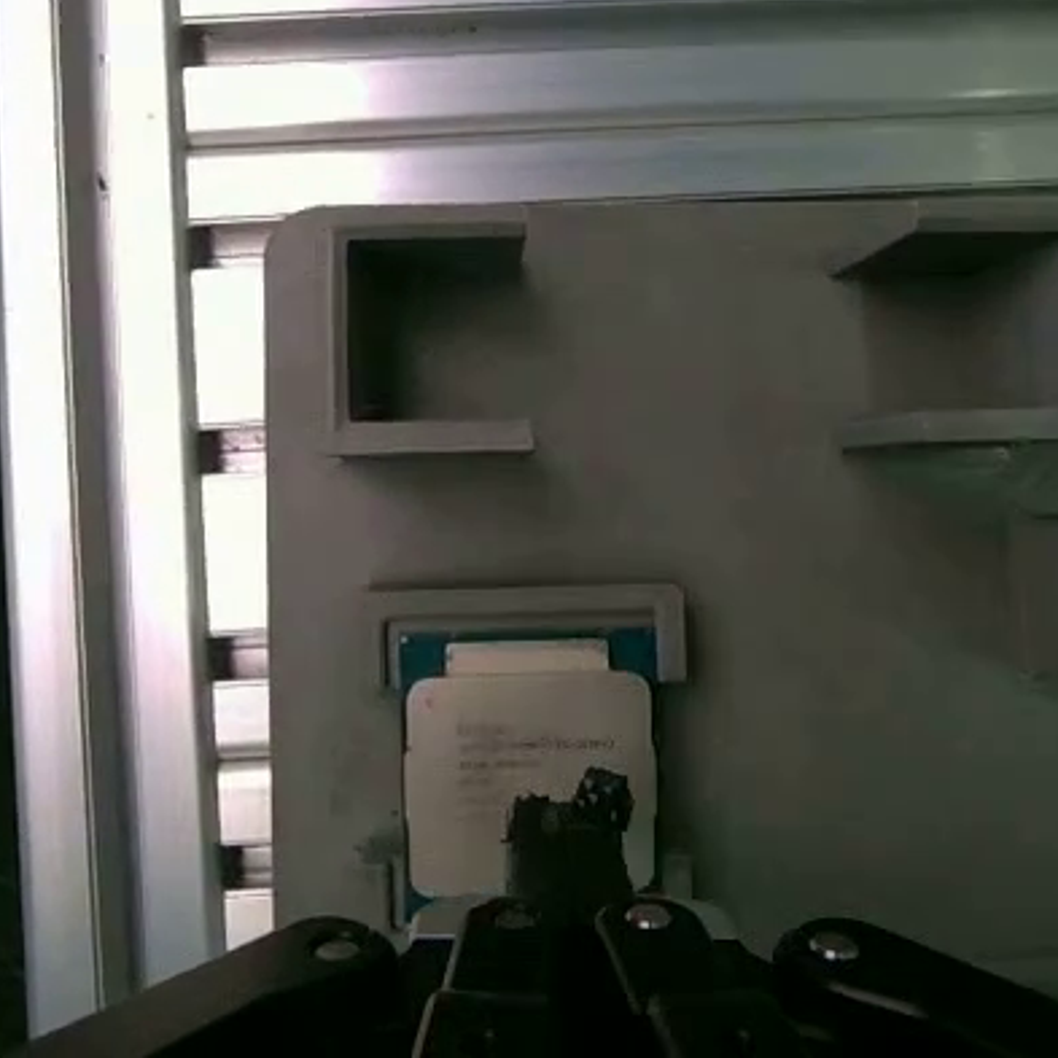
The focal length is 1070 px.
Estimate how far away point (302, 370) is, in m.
0.202
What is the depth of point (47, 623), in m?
0.204
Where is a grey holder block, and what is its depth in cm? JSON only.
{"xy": [992, 305], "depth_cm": 19.6}
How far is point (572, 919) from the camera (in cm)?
12.6
